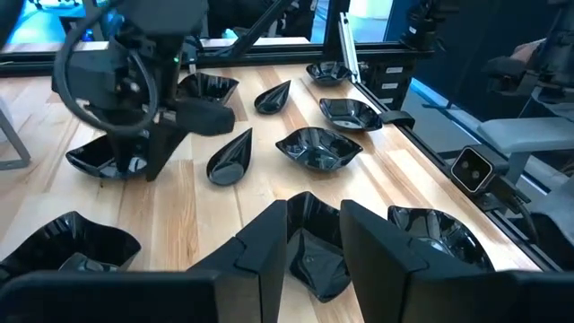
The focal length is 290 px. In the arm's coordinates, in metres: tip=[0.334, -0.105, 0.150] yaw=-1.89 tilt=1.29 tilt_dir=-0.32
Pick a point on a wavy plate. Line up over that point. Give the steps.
Wavy plate: pixel (314, 256)
Going straight down, the gripper lands: below the image
Offset right in the image ≈ 0.015 m
Offset up in the image ≈ 0.091 m
Image right, in the arm's axes = (cos(yaw), sin(yaw)) = (cos(-1.89), sin(-1.89)) = (-0.314, -0.949)
Image up, in the arm's axes = (-sin(yaw), cos(yaw)) = (0.949, -0.314)
Move = offset right × image right + offset up × image up = 0.015 × (-0.314, -0.949) + 0.091 × (0.949, -0.314) = (0.082, -0.043) m
Goal = tip + move = (0.334, -0.105) + (0.082, -0.043) = (0.416, -0.148) m
Length of the move = √(0.082² + (-0.043)²) = 0.093 m
Lined up already (within 0.02 m)? 0.093 ≥ 0.02, so no
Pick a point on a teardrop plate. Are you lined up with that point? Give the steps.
Teardrop plate: pixel (229, 156)
Going straight down, the gripper lands: below the image
Offset right in the image ≈ -0.083 m
Offset up in the image ≈ 0.215 m
Image right, in the arm's axes = (cos(yaw), sin(yaw)) = (cos(-1.89), sin(-1.89)) = (-0.314, -0.949)
Image up, in the arm's axes = (-sin(yaw), cos(yaw)) = (0.949, -0.314)
Move = offset right × image right + offset up × image up = -0.083 × (-0.314, -0.949) + 0.215 × (0.949, -0.314) = (0.230, 0.011) m
Goal = tip + move = (0.334, -0.105) + (0.230, 0.011) = (0.564, -0.094) m
Length of the move = √(0.230² + 0.011²) = 0.230 m
Lined up (within 0.02 m)? 0.230 ≥ 0.02, so no
